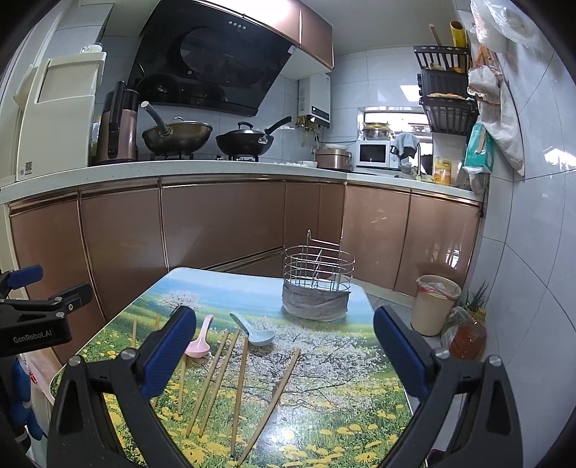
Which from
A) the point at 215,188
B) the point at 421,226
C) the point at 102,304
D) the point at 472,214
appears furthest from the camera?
the point at 421,226

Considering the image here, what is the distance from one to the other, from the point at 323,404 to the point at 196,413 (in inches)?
7.13

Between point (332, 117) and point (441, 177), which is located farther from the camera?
point (332, 117)

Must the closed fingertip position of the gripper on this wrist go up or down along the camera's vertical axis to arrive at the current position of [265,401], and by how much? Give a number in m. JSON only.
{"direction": "down", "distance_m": 0.191}

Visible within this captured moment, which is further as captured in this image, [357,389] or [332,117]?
[332,117]

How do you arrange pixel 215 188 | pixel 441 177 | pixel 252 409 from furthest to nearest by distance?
pixel 441 177
pixel 215 188
pixel 252 409

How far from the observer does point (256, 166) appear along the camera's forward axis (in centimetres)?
82.1

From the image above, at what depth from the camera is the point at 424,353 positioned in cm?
6.6

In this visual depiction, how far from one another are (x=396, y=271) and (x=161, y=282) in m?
1.284

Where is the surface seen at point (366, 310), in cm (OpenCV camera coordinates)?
(19.7, 16.4, 49.6)

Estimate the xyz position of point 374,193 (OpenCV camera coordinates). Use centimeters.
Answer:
(55.9, -31.0, 128.0)

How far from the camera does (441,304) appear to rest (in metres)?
0.881

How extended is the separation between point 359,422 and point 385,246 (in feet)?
4.021

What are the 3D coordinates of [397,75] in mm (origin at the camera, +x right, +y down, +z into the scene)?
(995, -1489, 1347)

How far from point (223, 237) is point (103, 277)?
1.490ft

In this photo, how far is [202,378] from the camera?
285 mm

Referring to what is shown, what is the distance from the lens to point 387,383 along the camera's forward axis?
0.279 meters

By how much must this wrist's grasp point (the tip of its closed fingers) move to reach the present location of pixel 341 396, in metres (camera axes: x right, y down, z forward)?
(0.083, 0.193, 0.135)

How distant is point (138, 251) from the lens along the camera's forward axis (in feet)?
1.839

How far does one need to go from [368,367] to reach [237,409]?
225 mm

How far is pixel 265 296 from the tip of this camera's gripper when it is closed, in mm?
440

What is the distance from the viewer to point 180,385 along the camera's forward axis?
0.853 ft

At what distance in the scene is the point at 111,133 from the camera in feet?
1.409

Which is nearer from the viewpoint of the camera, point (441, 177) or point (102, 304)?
point (102, 304)

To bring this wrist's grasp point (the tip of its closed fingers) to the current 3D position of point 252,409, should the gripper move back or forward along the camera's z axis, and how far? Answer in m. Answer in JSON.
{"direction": "forward", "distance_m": 0.112}

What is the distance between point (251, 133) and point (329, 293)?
88.1 centimetres

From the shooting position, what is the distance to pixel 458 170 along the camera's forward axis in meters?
1.228
